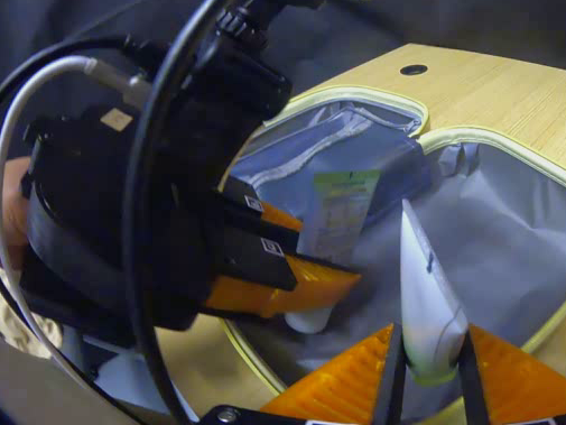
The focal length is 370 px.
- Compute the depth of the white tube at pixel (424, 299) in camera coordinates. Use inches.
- about 4.5 inches
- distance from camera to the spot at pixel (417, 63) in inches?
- about 22.5 inches
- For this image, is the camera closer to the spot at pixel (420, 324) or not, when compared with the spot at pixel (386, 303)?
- yes
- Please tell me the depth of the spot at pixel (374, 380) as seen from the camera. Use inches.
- about 4.0 inches
